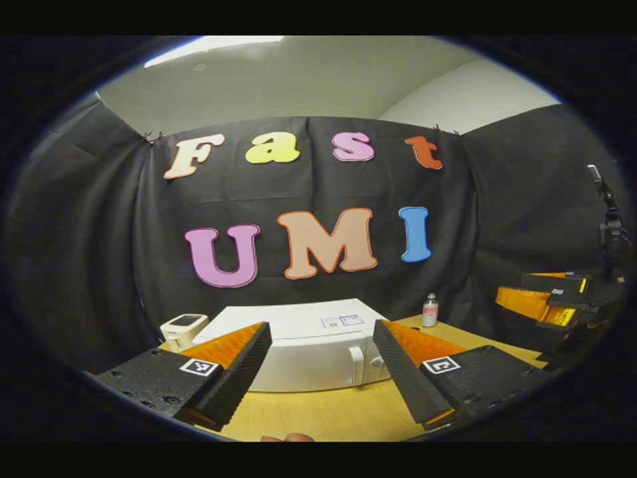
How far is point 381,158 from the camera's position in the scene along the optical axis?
0.66 metres

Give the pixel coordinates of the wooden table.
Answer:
(325, 414)

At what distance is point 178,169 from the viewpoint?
582 mm

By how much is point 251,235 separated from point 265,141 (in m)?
0.36

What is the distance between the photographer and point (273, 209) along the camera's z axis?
0.61 m

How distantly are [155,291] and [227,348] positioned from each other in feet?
2.32

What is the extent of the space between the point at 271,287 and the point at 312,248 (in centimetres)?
17.8

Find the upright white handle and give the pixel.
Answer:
(357,365)

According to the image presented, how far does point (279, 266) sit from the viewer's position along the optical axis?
1.989 ft

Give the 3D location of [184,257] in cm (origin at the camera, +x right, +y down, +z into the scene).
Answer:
(-42.4, 6.3, 57.4)

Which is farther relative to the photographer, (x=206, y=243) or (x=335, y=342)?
(x=206, y=243)

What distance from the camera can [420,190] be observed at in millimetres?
670

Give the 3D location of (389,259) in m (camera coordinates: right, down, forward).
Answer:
(0.226, 0.075, 0.648)

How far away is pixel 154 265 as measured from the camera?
55.3 cm

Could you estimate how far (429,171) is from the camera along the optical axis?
2.241 ft

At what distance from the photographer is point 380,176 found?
0.66 meters

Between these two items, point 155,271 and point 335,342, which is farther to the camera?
point 155,271

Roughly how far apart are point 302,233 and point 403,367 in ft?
1.83

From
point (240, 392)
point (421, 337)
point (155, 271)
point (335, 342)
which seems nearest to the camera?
point (240, 392)
